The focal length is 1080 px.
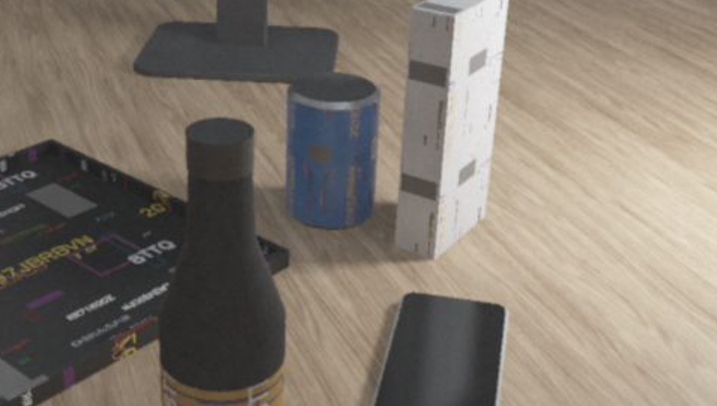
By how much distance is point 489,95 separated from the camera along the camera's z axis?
2.747ft

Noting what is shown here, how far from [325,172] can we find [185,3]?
633 mm

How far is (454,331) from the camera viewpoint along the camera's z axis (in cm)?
73.5

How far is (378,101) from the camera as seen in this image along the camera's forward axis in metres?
0.840

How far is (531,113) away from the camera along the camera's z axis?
3.629 feet

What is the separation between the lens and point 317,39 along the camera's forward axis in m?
1.254

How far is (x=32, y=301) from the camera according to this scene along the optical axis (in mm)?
750

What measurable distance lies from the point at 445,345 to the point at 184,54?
59.3 centimetres

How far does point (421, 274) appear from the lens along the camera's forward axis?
815 mm

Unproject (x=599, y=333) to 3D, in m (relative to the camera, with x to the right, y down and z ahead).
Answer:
(0.164, 0.089, 0.757)

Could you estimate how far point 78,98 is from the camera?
109.2 centimetres

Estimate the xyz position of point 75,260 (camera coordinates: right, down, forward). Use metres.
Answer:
(-0.212, 0.044, 0.802)
